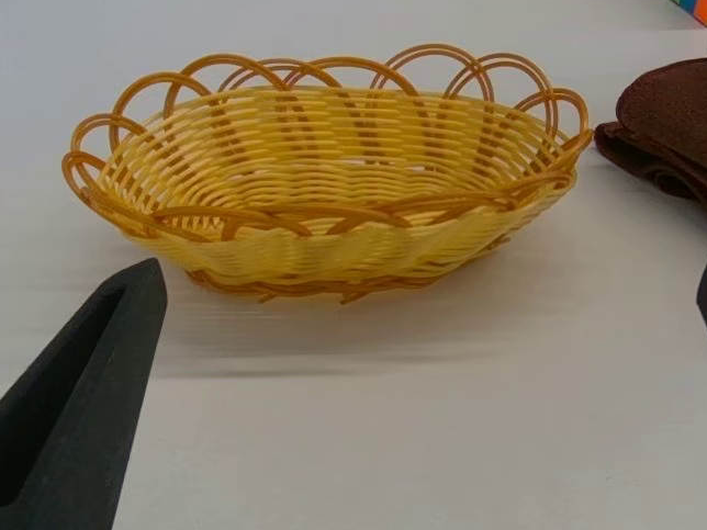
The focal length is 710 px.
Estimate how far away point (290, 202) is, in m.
0.290
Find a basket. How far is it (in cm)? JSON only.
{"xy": [324, 182], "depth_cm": 29.7}
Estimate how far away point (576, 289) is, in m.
0.266
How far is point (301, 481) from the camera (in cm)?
20.4
